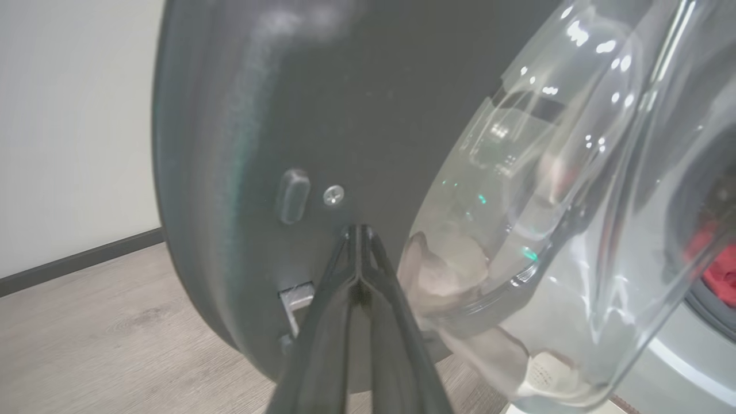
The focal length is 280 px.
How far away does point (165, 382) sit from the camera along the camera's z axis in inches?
18.77

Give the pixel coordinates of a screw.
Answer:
(333, 195)

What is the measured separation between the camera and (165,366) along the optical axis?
1.590 ft

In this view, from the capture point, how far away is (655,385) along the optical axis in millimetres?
412

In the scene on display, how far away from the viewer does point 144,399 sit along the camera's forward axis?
0.448 m

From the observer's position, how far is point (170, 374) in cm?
48.3
